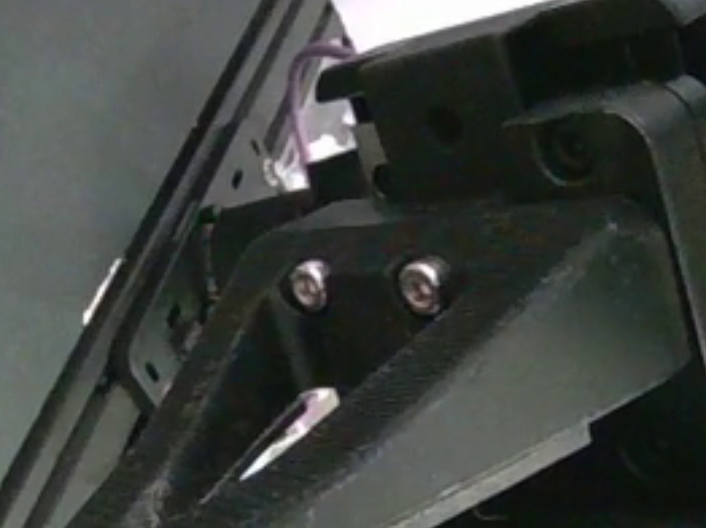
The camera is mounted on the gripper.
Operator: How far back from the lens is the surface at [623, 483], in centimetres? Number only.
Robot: 14.1
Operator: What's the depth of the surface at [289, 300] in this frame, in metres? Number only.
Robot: 0.148
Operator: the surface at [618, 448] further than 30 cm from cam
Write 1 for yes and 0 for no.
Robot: 0
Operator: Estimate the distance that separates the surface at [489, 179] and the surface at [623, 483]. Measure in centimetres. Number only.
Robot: 4.3
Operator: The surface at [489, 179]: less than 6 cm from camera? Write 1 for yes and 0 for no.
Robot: 0
